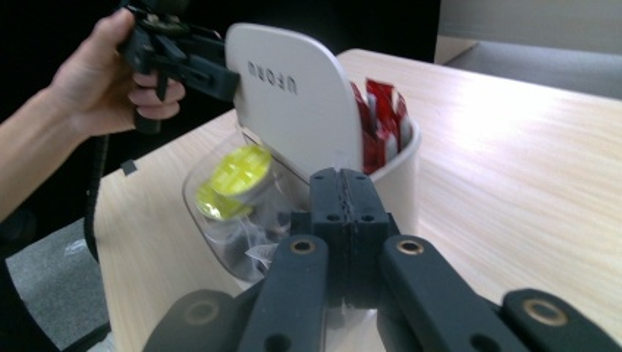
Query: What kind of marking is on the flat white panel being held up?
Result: Dark printed lettering
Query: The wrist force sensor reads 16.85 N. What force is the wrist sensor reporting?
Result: 16.85 N
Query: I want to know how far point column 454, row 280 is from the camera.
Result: about 2.4 inches
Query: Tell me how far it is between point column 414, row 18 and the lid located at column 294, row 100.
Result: about 57.3 inches
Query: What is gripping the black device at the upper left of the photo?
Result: A person's hand
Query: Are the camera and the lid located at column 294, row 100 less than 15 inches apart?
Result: yes
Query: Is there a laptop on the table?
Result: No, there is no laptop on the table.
